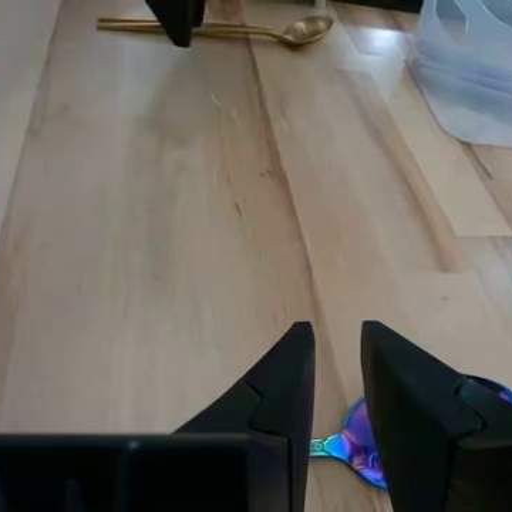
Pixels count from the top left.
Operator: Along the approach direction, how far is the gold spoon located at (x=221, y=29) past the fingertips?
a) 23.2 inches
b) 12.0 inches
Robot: b) 12.0 inches
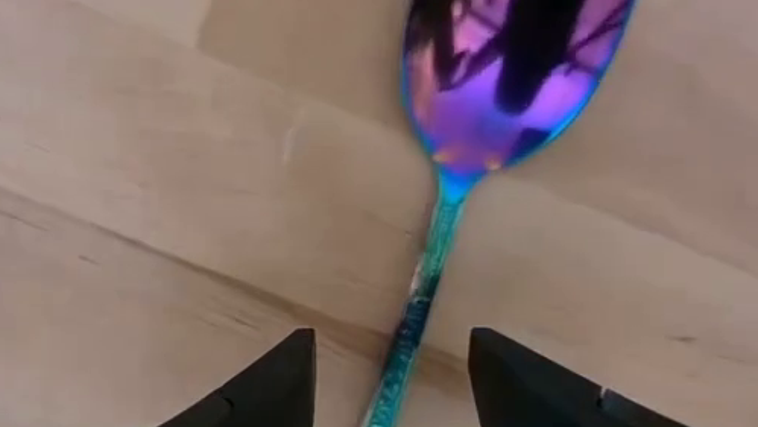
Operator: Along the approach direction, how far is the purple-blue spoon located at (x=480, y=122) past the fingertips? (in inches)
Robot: 0.5 inches
